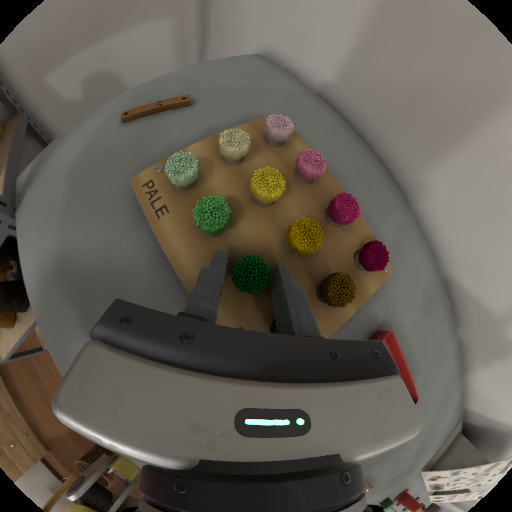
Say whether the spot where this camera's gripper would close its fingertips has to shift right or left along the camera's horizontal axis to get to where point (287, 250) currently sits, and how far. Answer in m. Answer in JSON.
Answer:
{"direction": "right", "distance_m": 0.032}

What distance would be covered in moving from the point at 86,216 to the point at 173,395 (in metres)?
0.232

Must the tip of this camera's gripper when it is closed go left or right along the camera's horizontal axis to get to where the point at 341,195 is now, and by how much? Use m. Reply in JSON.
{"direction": "right", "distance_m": 0.079}

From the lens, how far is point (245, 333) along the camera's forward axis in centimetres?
6.3

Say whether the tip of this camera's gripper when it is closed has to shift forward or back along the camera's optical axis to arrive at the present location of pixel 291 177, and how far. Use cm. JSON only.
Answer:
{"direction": "forward", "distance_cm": 3.3}

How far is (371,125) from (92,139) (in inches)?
16.22

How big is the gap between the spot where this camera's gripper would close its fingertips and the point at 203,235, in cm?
4.9

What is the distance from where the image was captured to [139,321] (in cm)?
5.4

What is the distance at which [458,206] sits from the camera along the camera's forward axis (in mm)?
166

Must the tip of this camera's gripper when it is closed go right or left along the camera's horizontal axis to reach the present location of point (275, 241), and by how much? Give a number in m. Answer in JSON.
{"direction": "right", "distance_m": 0.021}

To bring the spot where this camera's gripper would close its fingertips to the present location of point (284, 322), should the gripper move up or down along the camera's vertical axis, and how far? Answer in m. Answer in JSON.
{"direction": "down", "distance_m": 0.026}

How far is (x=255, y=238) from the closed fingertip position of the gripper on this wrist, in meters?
0.029

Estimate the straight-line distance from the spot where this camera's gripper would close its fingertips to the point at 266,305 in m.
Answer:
0.035

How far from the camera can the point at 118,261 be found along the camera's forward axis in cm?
16.8

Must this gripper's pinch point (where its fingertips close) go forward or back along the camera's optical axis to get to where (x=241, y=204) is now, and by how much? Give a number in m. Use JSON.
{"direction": "forward", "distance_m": 0.020}

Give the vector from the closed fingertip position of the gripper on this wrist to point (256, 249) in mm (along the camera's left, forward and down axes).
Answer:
(-5, 15, -15)

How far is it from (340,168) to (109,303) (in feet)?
1.022

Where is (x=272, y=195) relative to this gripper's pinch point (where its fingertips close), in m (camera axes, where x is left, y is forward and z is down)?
(-0.017, -0.003, -0.056)

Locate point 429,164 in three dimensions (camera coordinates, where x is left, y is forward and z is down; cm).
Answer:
(-23.6, 17.9, -12.4)

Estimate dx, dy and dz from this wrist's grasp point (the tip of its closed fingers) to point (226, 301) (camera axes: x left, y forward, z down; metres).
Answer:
(0.019, 0.004, 0.027)
